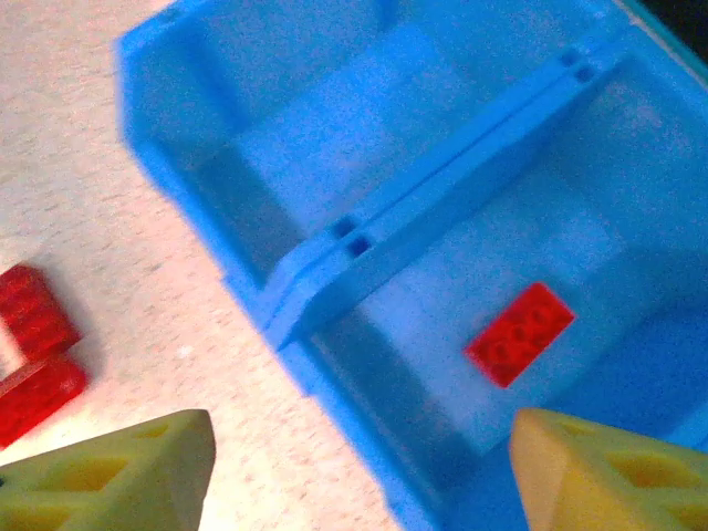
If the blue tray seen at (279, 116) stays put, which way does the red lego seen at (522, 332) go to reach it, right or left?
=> Left.
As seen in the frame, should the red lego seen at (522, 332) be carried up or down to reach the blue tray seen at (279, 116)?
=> Up.
